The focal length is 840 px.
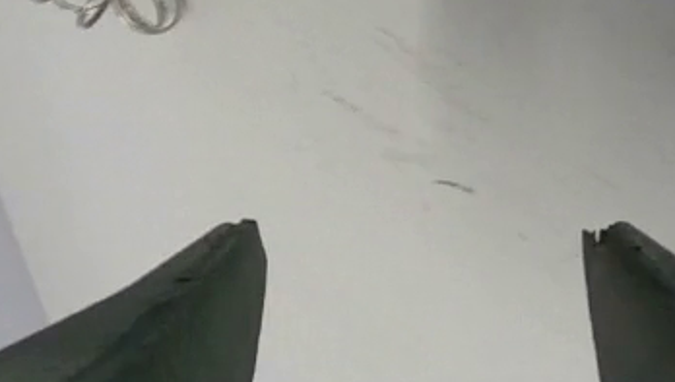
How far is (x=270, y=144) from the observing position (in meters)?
0.288

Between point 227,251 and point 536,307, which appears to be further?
point 536,307

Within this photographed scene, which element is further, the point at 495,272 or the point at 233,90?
the point at 233,90

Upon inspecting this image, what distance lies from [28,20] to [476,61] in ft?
0.712

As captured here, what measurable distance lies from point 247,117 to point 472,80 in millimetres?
102

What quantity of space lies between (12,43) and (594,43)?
27.5cm

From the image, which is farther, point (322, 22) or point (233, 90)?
point (233, 90)

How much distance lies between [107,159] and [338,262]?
5.16 inches

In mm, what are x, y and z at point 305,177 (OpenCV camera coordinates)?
(-10, -5, 286)

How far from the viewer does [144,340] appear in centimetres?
9.3

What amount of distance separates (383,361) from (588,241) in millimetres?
135

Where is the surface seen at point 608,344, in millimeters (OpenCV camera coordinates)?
(44, 25, 132)

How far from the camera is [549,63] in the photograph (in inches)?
7.47

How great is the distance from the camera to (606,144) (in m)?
0.194

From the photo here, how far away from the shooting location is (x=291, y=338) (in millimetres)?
370

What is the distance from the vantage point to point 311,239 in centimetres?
30.9

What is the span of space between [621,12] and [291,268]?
19.2 centimetres

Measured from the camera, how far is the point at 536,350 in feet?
0.856

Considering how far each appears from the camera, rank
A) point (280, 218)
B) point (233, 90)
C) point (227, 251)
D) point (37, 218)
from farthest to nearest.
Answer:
point (37, 218) > point (280, 218) > point (233, 90) > point (227, 251)

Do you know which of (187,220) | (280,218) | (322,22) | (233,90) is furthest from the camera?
(187,220)

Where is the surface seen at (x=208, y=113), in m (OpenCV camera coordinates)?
(-0.045, -0.028, 0.302)

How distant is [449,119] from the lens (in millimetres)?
223

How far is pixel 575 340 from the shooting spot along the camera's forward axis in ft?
0.807
